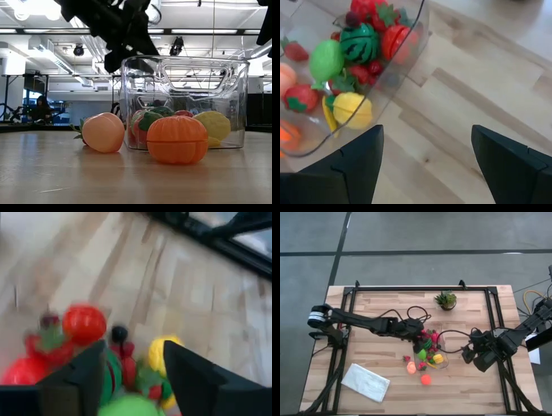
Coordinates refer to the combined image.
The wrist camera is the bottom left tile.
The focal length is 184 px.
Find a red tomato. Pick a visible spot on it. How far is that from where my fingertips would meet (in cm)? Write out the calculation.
Where the fingertips would meet: pixel (135, 347), depth ≈ 11.0 cm
Red tomato: pixel (84, 323), depth ≈ 20.8 cm
Forward = object depth − fingertip depth = 20.8 − 11.0 = 9.8 cm
Right of the fingertips ≈ -4.9 cm
Down from the fingertips ≈ -1.0 cm
Total distance = √(forward² + right² + down²) = √(9.8² + (-4.9)² + (-1.0)²) = 11.0 cm
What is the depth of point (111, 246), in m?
0.360
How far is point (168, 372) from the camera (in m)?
0.097
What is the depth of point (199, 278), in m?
0.396
